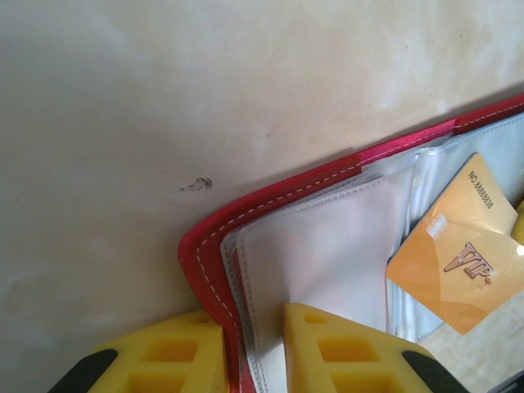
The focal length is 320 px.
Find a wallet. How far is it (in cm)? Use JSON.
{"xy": [312, 239], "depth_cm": 8.9}
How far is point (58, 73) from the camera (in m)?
0.053
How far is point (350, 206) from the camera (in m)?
0.092
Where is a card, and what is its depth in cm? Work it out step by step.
Position in the image: (459, 262)
Endpoints: (429, 308), (510, 205)
Size in the image = √((510 − 429)² + (308 − 205)²) = 131 px
Real size ≈ 5.3 cm
Depth = focal length × real size ÷ size in the image = 320 × 5.3 ÷ 131 = 12.9 cm
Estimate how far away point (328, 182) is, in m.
0.087
